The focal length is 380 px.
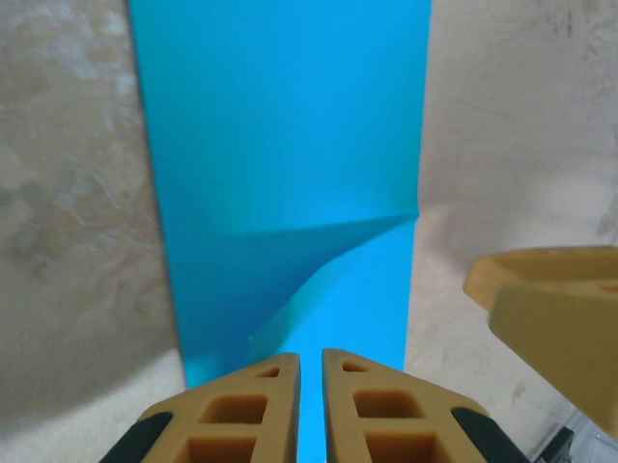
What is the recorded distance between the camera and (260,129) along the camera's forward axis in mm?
98

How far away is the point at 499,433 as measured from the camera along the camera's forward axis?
0.184ft

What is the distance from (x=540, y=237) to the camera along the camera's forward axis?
24.0 centimetres

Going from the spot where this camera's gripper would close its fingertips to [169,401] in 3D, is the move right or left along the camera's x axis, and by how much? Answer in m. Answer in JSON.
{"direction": "left", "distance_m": 0.025}

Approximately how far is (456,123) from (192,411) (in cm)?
14.0

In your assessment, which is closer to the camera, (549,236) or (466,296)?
(466,296)

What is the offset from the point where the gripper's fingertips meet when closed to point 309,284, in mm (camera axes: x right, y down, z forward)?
(1, -16, 30)

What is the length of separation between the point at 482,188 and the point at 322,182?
100 millimetres

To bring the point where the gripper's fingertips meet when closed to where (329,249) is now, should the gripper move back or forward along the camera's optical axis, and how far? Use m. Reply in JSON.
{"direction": "forward", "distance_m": 0.031}

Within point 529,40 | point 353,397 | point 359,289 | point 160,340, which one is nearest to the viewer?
point 353,397

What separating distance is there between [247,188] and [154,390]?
0.06 metres

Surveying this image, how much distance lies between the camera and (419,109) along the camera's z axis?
0.443 feet

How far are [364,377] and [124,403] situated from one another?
0.06m

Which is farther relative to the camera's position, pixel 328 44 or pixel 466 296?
pixel 466 296

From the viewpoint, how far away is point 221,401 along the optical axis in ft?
0.23

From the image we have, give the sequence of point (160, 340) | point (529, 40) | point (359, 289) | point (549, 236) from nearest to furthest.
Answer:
point (160, 340)
point (359, 289)
point (529, 40)
point (549, 236)

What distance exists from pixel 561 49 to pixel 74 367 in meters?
0.25

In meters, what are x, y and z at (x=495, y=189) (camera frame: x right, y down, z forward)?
(0.095, -0.020, 0.186)

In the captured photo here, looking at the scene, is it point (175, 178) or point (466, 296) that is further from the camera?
point (466, 296)

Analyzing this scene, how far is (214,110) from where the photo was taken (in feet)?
0.29

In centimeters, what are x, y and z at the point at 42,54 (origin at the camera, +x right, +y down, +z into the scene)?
(-4.7, -3.1, 6.7)

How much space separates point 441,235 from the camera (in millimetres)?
165

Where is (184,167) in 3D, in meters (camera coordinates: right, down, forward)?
(-0.028, -0.014, 0.088)

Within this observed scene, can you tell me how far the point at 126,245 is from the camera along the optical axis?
8.4 centimetres

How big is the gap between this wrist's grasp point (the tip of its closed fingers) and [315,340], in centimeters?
3.9

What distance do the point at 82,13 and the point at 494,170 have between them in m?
0.17

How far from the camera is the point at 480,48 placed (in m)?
0.15
